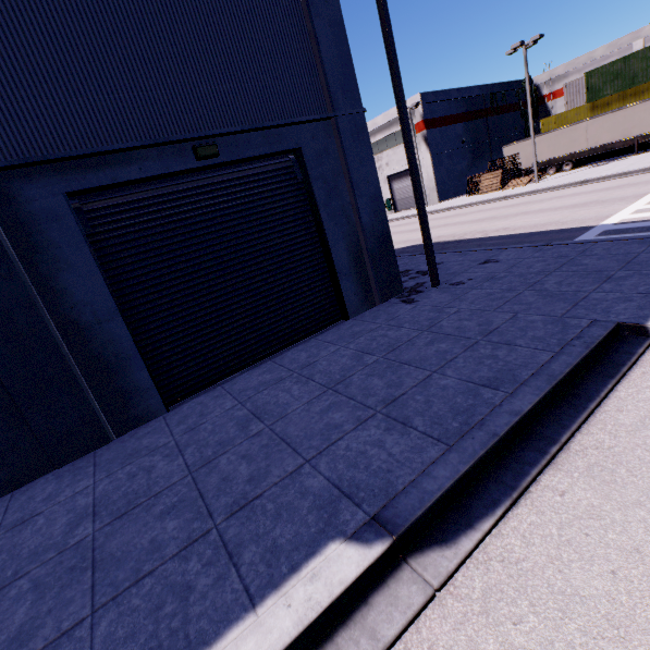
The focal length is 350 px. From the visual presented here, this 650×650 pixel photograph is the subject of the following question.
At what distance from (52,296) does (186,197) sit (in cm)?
312

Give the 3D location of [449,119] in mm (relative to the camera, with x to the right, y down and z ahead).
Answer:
(13511, -22506, 38014)

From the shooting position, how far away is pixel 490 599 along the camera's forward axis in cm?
278

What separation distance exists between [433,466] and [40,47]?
8486 mm

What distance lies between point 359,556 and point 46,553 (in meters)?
3.94

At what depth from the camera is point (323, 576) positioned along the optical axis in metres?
3.00

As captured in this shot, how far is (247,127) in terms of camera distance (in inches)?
283

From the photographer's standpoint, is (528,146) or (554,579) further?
(528,146)

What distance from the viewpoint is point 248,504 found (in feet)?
13.3

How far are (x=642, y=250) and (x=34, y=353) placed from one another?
12.5m

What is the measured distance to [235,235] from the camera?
7.90 m

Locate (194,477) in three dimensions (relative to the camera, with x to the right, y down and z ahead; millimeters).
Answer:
(-1812, 2103, 4814)

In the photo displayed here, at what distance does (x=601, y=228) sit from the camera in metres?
11.8

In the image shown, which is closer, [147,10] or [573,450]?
[573,450]

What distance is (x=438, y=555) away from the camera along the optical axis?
3.13m

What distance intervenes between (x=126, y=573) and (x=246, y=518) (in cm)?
130

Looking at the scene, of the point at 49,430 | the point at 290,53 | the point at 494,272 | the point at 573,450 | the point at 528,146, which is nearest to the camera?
the point at 573,450

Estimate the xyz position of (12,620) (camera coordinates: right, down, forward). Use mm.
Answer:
(-3134, 2952, 3470)

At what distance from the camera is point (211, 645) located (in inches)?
109

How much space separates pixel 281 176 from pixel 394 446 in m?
6.76

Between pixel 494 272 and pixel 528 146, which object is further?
pixel 528 146

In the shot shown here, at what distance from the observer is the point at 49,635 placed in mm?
3208

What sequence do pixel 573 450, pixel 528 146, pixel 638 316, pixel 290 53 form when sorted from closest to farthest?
pixel 573 450 < pixel 638 316 < pixel 290 53 < pixel 528 146
